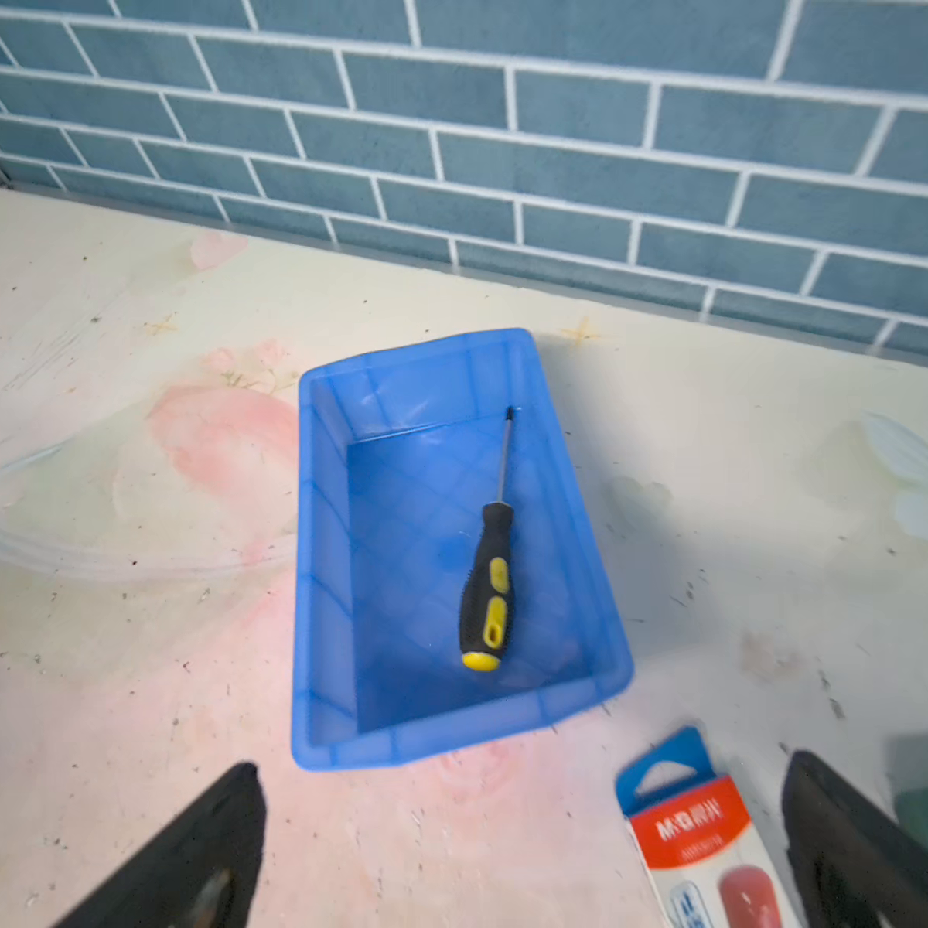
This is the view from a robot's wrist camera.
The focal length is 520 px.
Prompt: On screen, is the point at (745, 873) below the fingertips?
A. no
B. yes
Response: B.

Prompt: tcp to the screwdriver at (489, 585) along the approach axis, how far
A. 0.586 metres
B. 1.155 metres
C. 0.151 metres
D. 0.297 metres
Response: C.

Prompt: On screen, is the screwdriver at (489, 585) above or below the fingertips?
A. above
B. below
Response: A.

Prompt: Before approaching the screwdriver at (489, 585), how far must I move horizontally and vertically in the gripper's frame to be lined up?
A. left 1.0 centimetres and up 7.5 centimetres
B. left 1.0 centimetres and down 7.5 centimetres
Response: B.

